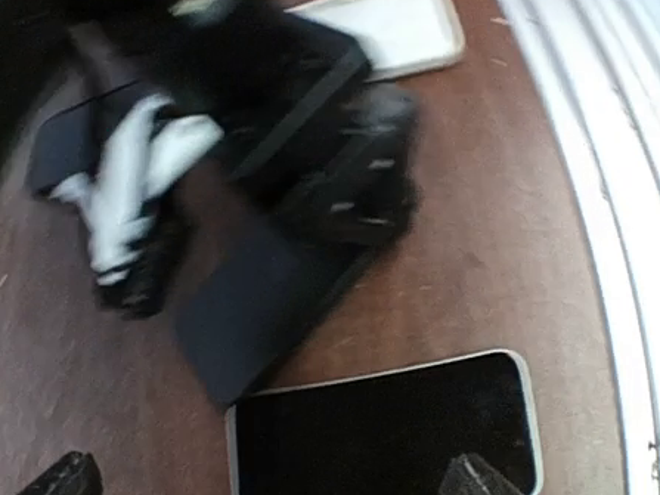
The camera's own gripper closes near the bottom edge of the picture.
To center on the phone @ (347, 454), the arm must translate right.
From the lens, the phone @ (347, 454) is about 209 mm away.
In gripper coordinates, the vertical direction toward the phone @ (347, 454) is down.
